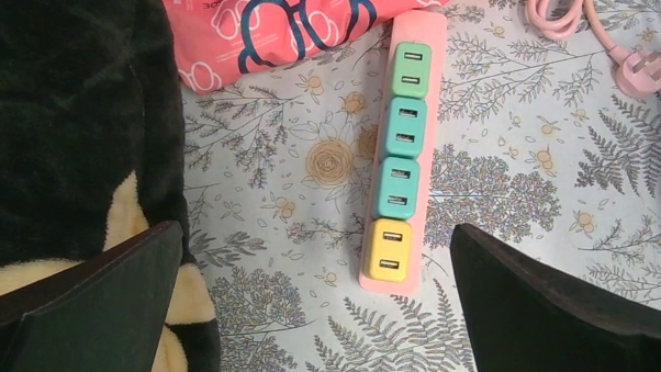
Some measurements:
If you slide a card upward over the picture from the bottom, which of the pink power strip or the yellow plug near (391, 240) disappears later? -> The pink power strip
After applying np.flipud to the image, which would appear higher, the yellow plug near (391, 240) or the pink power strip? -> The yellow plug
